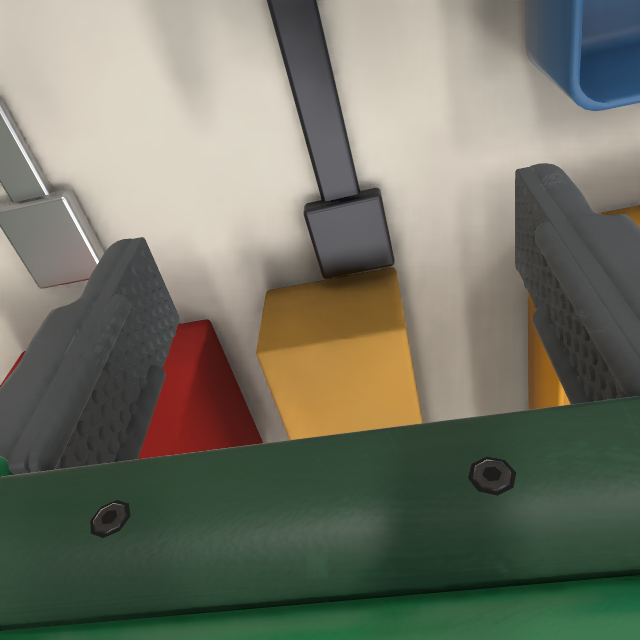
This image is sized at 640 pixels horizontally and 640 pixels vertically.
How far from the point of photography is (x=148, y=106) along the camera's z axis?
0.211 meters

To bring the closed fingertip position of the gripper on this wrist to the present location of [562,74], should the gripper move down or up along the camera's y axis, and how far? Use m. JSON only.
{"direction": "up", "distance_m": 0.050}

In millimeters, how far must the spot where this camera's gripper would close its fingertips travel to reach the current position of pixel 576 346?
67

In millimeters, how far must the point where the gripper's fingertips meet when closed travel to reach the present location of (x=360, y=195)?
80

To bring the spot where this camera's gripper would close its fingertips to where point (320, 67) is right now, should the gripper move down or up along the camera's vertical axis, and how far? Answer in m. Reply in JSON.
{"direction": "up", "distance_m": 0.069}

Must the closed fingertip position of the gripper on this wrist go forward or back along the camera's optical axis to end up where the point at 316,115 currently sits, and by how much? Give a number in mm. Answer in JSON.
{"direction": "forward", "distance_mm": 56}

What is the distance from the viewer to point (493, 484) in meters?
0.059

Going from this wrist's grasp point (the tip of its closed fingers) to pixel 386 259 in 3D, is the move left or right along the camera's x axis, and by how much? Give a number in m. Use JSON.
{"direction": "right", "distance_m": 0.025}

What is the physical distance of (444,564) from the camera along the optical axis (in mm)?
54

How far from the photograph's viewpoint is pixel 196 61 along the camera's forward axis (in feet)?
0.661

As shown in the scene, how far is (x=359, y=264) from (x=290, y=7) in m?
0.099

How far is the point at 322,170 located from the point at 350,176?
0.44 inches

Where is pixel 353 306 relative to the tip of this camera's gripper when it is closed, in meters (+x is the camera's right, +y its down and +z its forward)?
(0.011, 0.013, 0.082)

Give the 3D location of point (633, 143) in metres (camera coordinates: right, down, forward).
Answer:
(0.119, -0.067, 0.216)

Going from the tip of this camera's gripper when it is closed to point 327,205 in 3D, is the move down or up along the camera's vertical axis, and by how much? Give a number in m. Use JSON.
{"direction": "up", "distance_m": 0.027}

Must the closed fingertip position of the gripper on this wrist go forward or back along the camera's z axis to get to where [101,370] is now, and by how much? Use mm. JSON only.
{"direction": "back", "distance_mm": 38}

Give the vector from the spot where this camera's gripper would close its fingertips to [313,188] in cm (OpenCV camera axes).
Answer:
(-0.6, -3.4, 7.8)

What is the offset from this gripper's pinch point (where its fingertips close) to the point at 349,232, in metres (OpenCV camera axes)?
(0.009, -0.017, 0.079)

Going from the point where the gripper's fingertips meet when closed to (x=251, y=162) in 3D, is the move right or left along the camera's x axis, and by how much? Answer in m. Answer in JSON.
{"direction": "left", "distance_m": 0.030}
